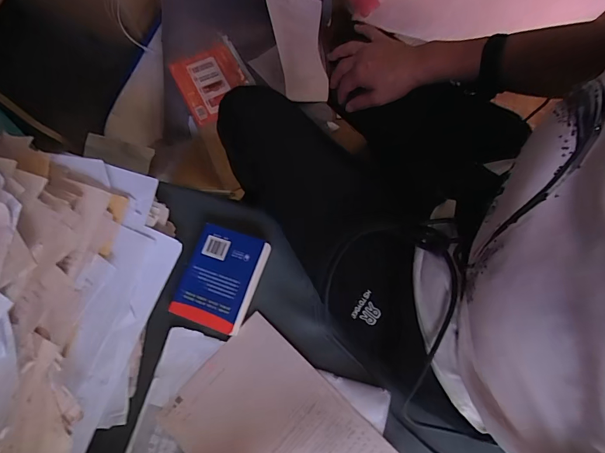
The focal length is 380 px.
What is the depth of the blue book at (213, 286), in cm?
50.1
